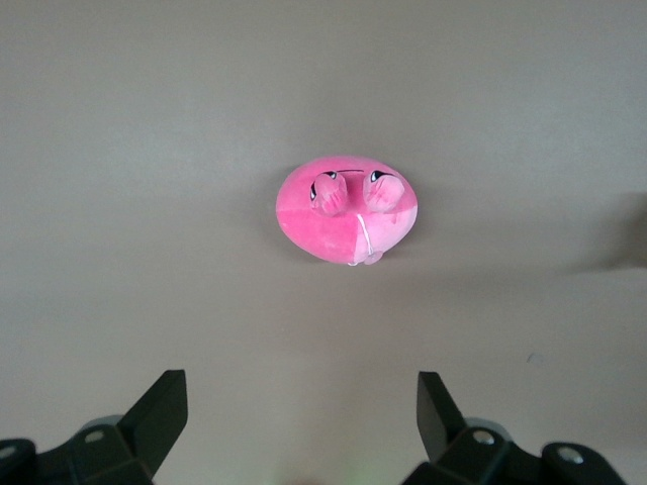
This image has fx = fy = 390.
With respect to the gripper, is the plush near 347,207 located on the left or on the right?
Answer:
right
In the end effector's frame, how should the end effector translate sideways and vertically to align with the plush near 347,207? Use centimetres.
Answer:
3.4 cm to the right, 8.2 cm up
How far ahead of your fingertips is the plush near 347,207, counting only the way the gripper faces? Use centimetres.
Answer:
30.4 cm
